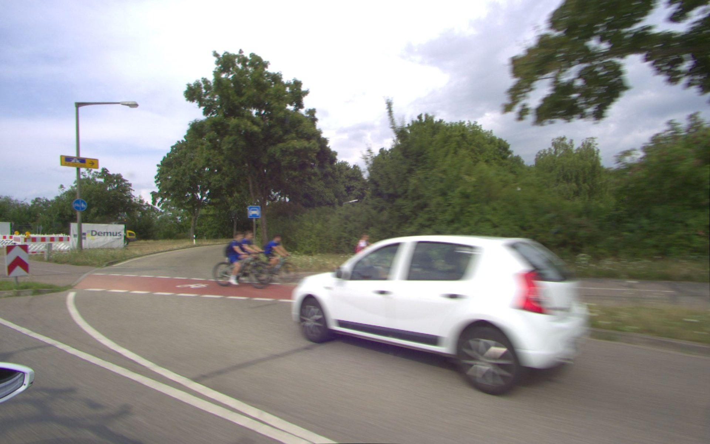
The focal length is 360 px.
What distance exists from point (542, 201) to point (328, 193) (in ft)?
99.7

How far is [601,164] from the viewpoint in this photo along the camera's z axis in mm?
36006

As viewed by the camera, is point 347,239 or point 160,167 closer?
point 347,239

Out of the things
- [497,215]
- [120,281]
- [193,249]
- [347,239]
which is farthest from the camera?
[193,249]

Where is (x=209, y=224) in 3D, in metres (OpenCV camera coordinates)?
(-31.28, -0.95, 77.77)

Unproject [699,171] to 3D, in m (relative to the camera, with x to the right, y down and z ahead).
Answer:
(10.51, -1.68, 11.10)

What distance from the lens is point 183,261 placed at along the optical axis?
70.2 feet

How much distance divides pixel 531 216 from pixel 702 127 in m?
6.19

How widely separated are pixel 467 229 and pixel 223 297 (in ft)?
30.0

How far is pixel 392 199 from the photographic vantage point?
57.7 ft

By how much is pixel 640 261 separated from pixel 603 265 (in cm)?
110

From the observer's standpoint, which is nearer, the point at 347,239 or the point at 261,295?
the point at 261,295

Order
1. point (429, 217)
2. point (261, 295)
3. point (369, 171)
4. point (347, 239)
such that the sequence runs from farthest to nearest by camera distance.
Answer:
point (347, 239)
point (369, 171)
point (429, 217)
point (261, 295)

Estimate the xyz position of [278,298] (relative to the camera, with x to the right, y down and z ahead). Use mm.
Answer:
(-1960, 1699, 9248)

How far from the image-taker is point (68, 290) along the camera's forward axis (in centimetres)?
943

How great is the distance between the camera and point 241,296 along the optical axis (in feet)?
30.6

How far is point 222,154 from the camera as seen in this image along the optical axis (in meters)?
22.6

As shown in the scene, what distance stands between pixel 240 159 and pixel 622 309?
19.1 metres

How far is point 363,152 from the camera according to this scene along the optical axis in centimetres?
1658

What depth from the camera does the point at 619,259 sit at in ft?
39.9

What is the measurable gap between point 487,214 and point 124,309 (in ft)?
39.1

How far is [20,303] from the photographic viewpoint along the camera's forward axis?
7.70 meters

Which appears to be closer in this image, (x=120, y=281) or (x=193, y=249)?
(x=120, y=281)
